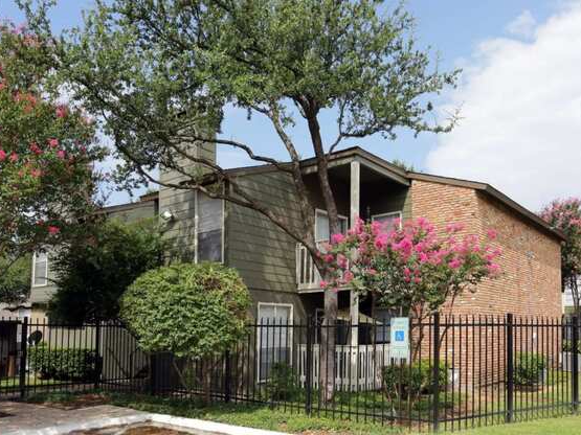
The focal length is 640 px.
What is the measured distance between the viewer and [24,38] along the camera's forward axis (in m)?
12.5

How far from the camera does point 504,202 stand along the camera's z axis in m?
18.1

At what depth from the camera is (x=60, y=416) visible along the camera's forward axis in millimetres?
12112

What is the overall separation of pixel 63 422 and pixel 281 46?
8.32m

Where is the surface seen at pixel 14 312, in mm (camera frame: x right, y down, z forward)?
(-9933, 3406, 22869)

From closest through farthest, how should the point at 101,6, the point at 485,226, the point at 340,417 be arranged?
1. the point at 340,417
2. the point at 101,6
3. the point at 485,226

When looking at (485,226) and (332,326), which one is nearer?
(332,326)

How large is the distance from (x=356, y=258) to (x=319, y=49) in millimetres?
4486

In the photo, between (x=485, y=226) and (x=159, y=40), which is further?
(x=485, y=226)

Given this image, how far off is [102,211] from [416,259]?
8.73 m

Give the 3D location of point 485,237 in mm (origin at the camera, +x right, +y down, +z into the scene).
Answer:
(5169, 542, 16838)

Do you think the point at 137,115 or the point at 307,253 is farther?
the point at 307,253

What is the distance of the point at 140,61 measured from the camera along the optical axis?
43.1 feet

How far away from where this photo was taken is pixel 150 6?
45.3 feet

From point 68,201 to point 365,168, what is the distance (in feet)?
26.0

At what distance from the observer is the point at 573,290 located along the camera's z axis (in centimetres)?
2768

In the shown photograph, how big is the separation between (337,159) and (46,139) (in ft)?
25.6

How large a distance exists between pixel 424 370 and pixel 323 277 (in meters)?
3.36

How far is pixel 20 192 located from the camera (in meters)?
10.4

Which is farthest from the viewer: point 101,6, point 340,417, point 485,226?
point 485,226

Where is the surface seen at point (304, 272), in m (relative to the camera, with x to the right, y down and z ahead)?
(0.37, 1.51, 17.44)

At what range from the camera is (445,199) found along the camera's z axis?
17467 mm

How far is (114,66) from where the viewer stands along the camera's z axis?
41.4 ft
